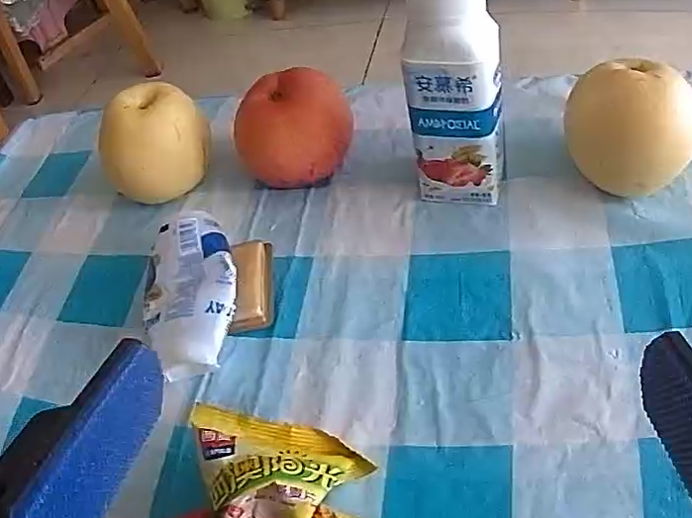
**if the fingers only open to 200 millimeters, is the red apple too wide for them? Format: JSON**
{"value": false}

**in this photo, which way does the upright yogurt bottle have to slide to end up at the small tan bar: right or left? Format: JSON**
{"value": "left"}

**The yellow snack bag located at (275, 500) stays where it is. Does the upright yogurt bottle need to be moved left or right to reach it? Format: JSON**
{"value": "left"}

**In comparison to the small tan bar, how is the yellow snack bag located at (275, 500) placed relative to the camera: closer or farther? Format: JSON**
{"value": "closer"}

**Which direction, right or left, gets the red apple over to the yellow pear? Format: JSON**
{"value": "left"}

